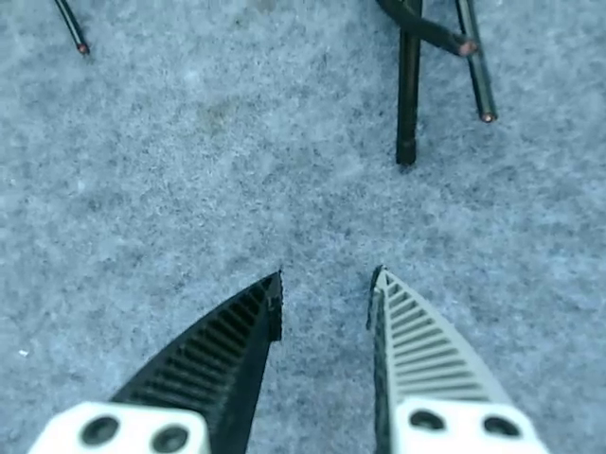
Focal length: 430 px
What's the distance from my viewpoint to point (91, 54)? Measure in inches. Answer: 5.6
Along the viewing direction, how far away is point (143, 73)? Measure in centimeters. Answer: 13.7
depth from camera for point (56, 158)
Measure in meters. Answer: 0.145
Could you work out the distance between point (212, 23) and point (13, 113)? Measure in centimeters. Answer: 7.9
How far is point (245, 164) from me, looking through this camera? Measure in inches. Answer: 5.1
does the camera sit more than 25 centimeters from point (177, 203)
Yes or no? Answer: No.
